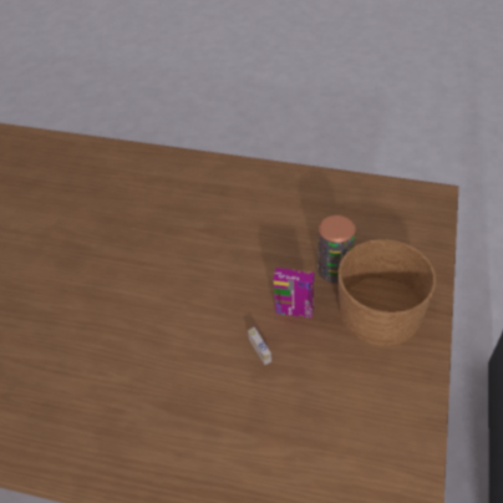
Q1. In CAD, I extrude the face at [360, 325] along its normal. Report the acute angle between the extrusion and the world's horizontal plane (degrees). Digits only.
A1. 4

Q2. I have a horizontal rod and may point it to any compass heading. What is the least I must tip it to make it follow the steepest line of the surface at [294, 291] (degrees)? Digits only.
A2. 90

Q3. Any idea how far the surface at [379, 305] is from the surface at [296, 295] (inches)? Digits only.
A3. 6.3

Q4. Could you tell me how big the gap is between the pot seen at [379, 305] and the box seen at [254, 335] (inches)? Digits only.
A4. 5.7

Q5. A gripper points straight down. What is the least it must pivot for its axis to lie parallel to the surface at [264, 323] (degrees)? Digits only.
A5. 90

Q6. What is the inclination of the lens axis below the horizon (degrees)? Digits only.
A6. 48

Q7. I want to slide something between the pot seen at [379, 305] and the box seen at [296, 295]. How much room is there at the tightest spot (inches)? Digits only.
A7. 1.6

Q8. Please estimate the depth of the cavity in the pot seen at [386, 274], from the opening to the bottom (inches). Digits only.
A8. 3.7

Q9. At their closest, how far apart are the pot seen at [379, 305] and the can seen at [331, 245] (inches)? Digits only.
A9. 0.4

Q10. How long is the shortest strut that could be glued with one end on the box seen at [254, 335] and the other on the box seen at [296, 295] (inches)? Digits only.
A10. 2.3

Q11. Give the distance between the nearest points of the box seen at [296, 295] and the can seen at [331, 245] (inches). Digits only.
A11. 2.5

